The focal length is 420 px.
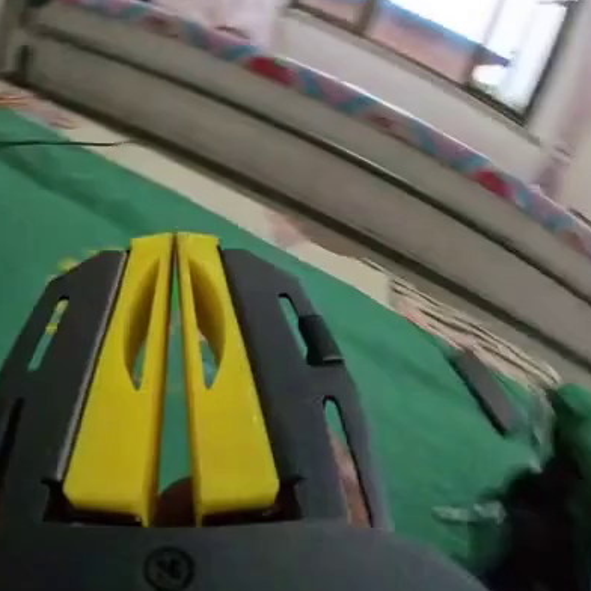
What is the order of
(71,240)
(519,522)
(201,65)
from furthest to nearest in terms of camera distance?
(201,65)
(71,240)
(519,522)

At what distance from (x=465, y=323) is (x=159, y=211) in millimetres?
1035

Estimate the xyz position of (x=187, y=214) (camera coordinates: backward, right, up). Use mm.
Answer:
(-1058, -276, 209)

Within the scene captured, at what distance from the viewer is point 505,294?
207.8 centimetres

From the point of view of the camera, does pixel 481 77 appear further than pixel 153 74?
Yes

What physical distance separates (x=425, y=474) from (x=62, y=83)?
217.7 centimetres

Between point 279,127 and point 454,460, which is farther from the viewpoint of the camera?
point 279,127

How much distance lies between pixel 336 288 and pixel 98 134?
94.7 centimetres

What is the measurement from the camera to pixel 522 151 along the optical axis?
13.066 ft

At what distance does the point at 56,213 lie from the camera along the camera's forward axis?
82.0 centimetres

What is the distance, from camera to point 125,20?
5.176 feet

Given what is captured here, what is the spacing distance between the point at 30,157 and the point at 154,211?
1.261 ft

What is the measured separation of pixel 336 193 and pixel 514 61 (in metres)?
3.338

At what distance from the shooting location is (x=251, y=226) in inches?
48.24

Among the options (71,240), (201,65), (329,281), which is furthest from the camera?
(201,65)

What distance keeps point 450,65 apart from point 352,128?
288.4cm

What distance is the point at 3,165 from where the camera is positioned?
2.847 feet

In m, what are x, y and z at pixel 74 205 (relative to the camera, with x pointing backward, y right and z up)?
(-0.887, -0.516, 0.210)

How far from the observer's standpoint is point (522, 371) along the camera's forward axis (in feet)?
4.384

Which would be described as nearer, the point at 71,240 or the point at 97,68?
the point at 71,240

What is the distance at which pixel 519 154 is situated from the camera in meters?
3.988

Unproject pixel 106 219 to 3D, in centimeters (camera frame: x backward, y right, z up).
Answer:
(-90.9, -43.9, 17.7)

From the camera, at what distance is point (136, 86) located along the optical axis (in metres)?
1.725
